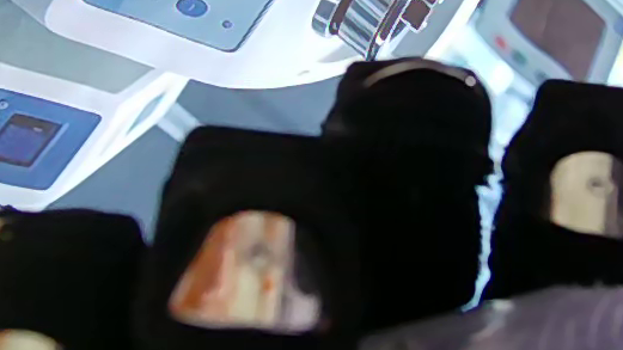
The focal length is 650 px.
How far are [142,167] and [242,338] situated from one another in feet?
1.92

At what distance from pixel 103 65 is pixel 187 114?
0.299ft

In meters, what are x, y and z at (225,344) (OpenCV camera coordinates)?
(-0.008, 0.016, 0.064)

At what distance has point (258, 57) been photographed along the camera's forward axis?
710 mm

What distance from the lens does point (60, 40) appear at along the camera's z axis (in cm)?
62.1

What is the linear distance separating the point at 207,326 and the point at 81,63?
2.001 ft

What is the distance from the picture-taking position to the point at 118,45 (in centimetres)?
64.6

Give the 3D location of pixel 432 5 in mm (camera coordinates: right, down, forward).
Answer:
(162, -227, 847)

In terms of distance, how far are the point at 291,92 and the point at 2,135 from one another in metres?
0.29

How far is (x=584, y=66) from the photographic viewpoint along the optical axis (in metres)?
0.96

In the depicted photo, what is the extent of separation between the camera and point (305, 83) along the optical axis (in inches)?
28.69

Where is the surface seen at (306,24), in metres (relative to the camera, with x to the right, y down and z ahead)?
(-0.004, -0.176, 0.748)

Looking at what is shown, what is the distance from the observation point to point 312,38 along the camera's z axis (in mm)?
747

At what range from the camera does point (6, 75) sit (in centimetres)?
59.4

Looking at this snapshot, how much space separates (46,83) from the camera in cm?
60.7

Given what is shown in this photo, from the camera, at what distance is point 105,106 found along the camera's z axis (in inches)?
24.65
